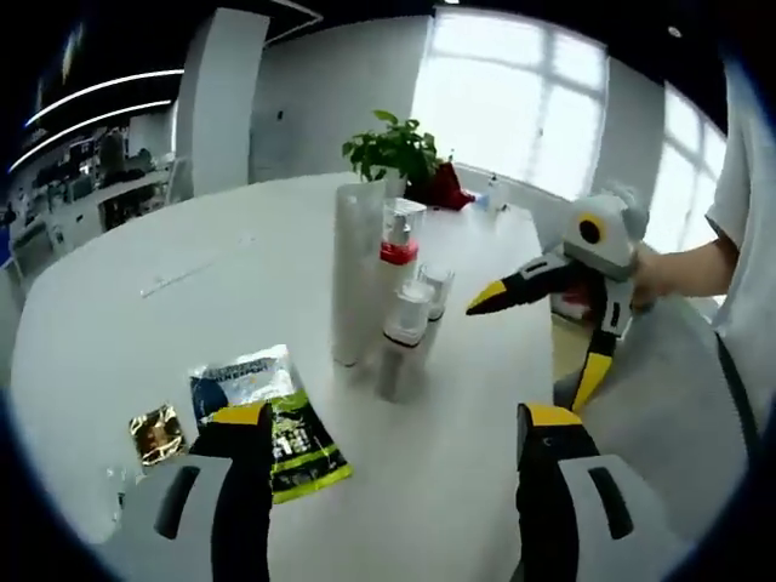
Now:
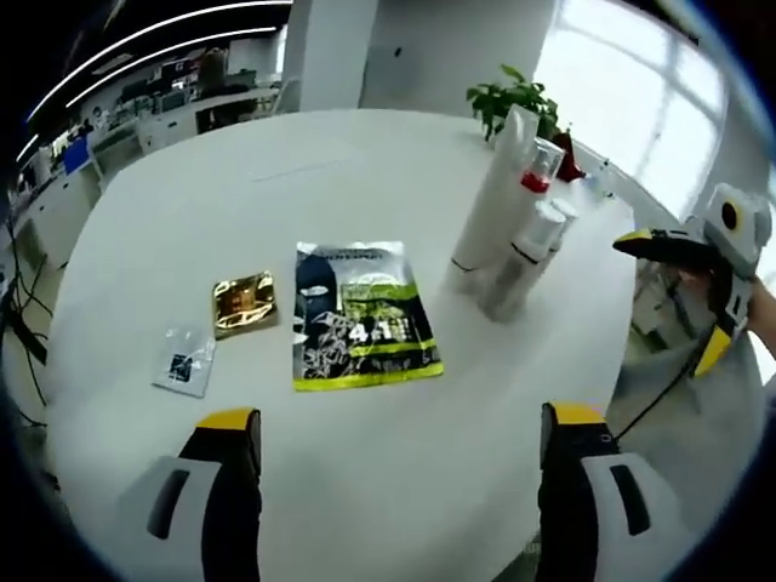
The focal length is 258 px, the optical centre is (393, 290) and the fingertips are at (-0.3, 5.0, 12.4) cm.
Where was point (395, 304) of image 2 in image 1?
[289, 416]
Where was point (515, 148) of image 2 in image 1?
[358, 230]
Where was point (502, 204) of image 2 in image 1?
[362, 292]
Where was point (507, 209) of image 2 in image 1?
[369, 295]
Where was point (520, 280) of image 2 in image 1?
[404, 366]
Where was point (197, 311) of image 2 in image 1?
[122, 449]
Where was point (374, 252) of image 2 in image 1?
[259, 364]
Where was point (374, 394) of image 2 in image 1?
[293, 508]
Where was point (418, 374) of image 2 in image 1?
[329, 480]
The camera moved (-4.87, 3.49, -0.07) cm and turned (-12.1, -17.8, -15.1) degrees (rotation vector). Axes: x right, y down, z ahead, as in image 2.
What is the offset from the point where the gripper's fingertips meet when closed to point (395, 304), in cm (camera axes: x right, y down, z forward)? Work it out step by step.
Same point in image 1: (289, 416)
Lens distortion: too large to triangulate
Depth by eye ~ 23.8 cm
Right of the camera = (x - centre x) * depth / focal length = (395 - 393) * 23.8 / 258 = 0.2 cm
Down from the camera = (y - centre y) * depth / focal length = (304 - 290) * 23.8 / 258 = 1.3 cm
From the fingertips = (right, down, depth) - fingertips = (0.2, 1.3, 23.8) - (-0.3, 5.0, 12.4) = (0.5, -3.7, 11.4) cm
Between the fingers? no
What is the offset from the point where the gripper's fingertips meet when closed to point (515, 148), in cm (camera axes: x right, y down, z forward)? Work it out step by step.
Same point in image 1: (358, 230)
Lens distortion: too large to triangulate
Depth by eye ~ 15.0 cm
Right of the camera ~ 8.8 cm
Down from the camera ~ -10.3 cm
From the fingertips = (right, down, depth) - fingertips = (8.8, -10.3, 15.0) - (-0.3, 5.0, 12.4) = (9.1, -15.3, 2.6) cm
Between the fingers? no
